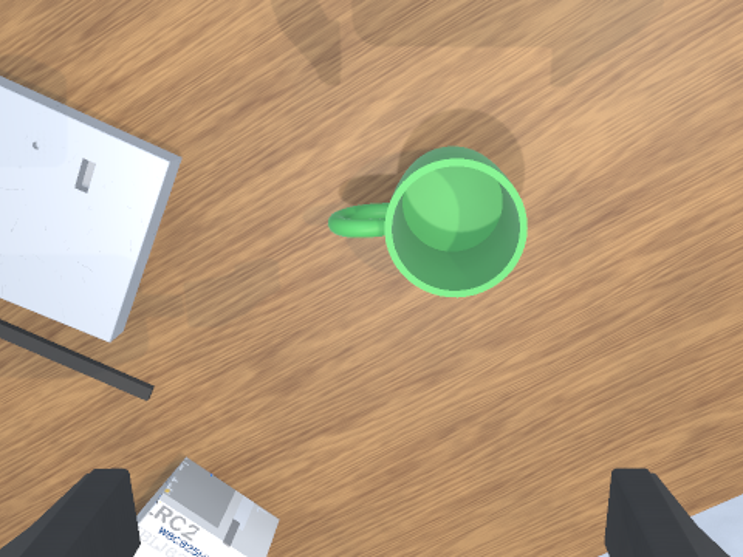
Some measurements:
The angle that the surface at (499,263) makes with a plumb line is 2 deg.
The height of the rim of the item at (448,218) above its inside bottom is 7.0 centimetres.
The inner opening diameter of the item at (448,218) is 6.7 centimetres.
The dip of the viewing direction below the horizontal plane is 71 deg.
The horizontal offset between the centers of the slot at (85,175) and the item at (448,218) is 22.2 centimetres.
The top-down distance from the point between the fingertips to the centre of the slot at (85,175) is 19.9 centimetres.
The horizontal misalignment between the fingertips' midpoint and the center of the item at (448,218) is 2.4 centimetres.
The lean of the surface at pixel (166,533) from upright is 90 deg.
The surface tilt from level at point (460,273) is 89 deg.
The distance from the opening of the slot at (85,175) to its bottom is 0.8 centimetres.
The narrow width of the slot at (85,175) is 0.8 centimetres.
